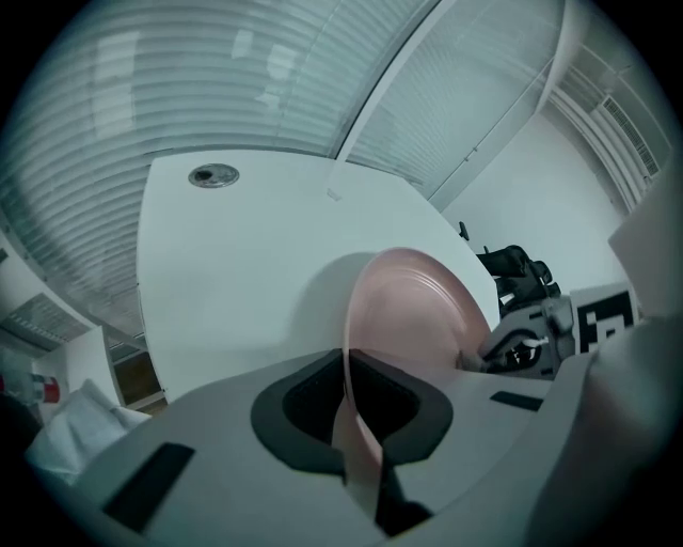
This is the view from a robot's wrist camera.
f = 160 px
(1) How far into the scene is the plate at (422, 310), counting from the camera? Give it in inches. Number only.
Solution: 7.2
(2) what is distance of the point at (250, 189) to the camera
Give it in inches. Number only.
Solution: 6.8
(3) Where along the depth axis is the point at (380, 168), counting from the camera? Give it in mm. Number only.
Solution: 512
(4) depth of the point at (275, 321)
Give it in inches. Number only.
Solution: 4.4
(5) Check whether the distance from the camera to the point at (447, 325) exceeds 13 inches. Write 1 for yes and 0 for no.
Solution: 0
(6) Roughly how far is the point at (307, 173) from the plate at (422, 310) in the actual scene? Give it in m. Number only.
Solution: 0.280
